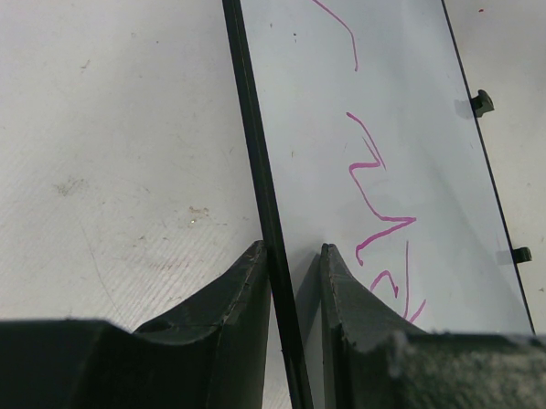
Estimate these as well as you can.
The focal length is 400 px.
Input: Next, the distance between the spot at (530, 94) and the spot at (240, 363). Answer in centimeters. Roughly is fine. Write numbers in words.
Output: Forty-seven centimetres.
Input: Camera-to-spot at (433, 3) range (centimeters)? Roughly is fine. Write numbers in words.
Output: Thirty-three centimetres.
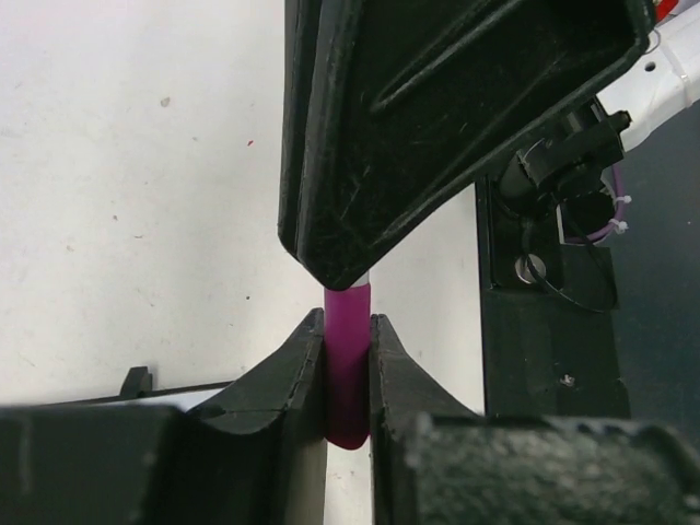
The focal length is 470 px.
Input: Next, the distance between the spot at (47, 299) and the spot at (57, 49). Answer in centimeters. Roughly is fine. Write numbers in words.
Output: Twenty-seven centimetres.
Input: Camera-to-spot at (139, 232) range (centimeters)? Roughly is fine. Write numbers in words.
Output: Forty-three centimetres.
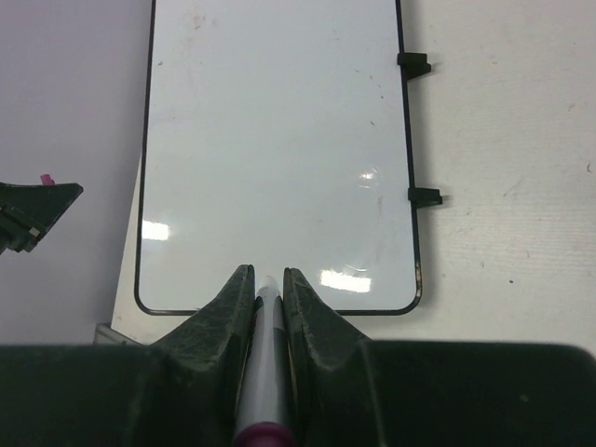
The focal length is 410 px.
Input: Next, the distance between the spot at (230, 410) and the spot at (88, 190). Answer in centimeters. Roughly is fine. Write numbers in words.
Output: Eighty-seven centimetres.
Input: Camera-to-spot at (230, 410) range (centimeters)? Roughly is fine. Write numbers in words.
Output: Seven centimetres.
